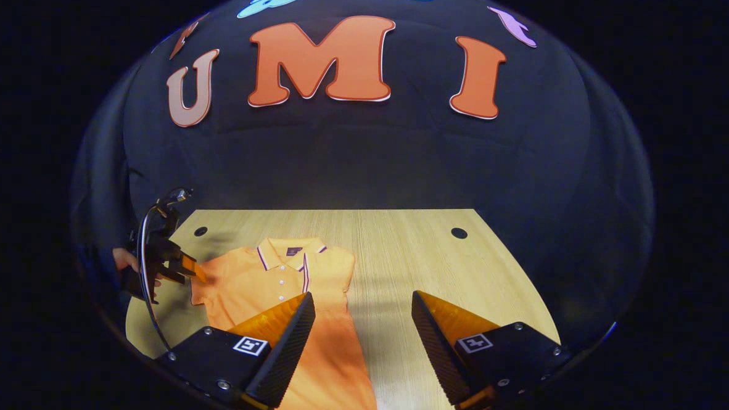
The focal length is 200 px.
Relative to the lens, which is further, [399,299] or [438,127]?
[438,127]

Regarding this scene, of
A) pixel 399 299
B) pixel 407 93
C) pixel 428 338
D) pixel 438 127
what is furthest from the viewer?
pixel 438 127

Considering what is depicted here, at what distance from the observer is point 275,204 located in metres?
0.607

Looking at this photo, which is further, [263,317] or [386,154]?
[386,154]

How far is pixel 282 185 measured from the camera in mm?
563

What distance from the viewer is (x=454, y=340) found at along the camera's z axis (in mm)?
69

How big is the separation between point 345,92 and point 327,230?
407 millimetres

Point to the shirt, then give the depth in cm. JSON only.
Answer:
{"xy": [271, 282], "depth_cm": 34.9}

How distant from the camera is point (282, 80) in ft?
1.160

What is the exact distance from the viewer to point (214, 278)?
33.0 cm

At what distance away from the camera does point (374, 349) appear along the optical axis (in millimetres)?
237

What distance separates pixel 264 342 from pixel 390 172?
527 mm

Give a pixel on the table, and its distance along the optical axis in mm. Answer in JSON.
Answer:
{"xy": [431, 264], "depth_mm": 426}

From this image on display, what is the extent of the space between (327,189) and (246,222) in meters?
0.290

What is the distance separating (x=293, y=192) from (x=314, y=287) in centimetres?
34.7

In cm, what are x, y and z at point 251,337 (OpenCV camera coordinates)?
(-5.8, 7.7, 6.7)

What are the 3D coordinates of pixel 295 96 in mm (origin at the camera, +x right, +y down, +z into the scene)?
(-160, -296, 388)

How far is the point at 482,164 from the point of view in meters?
0.519

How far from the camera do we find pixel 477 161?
20.19 inches
